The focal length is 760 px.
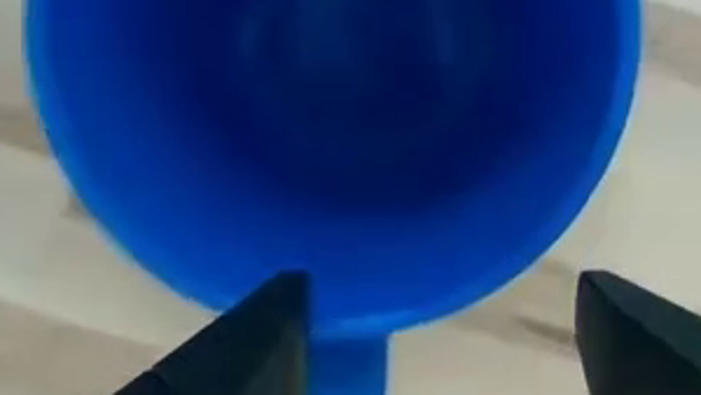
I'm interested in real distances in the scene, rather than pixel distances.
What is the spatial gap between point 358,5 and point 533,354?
0.106 meters

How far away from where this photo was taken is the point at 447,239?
141mm

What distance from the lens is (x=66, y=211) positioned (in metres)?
0.211

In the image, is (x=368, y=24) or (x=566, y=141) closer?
(x=566, y=141)

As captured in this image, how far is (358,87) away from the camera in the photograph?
195 mm

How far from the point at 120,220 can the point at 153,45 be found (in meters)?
0.049

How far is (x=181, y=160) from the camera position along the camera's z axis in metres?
0.149

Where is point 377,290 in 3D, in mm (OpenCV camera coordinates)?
(5, 15, 124)

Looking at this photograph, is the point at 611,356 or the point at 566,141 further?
the point at 566,141

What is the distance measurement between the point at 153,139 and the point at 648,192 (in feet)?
0.426

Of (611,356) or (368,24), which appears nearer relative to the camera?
(611,356)

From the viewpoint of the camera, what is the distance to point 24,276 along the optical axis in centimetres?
21.6

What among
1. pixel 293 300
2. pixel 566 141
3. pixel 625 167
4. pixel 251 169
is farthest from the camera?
pixel 625 167

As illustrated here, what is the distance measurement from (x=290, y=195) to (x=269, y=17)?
0.047 metres

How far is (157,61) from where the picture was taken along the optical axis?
0.153 metres

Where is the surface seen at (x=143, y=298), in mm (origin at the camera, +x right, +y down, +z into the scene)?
(-57, 28, 215)

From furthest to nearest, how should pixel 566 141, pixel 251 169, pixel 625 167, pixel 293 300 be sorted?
pixel 625 167 > pixel 251 169 > pixel 566 141 > pixel 293 300

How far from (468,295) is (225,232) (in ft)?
0.157

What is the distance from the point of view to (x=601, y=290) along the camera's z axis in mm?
99

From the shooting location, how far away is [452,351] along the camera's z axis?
0.698ft

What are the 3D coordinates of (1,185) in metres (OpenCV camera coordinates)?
(-0.094, -0.003, 0.211)

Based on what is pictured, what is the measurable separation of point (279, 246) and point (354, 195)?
0.047 m

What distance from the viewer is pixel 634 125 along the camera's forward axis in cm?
19.6
